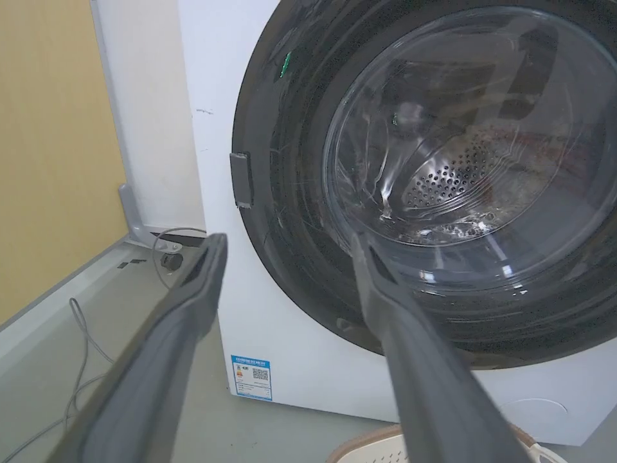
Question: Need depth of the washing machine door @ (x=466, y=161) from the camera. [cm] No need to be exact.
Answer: 38 centimeters

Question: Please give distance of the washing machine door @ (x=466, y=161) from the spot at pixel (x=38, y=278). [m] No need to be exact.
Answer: 0.95 meters

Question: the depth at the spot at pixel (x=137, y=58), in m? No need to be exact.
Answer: 0.82 meters

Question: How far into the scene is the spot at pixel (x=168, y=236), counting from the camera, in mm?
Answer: 1073 millimeters

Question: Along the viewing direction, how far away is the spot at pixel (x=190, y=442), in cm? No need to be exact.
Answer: 54 centimeters

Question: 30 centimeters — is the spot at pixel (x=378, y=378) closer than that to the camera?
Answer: no

